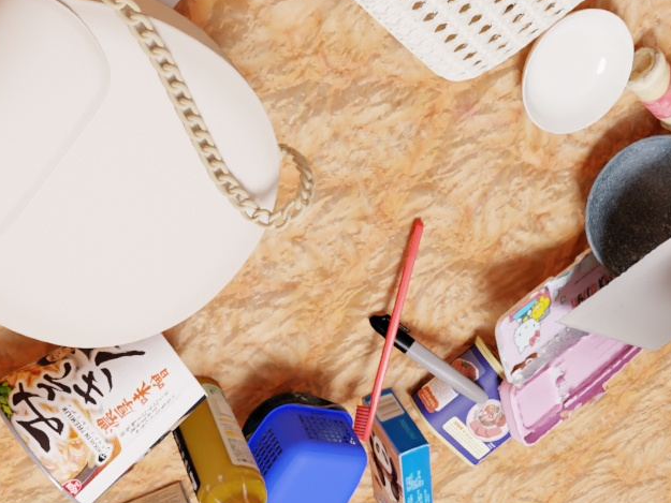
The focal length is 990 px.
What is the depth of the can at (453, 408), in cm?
98.1
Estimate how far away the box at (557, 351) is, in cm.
95.1
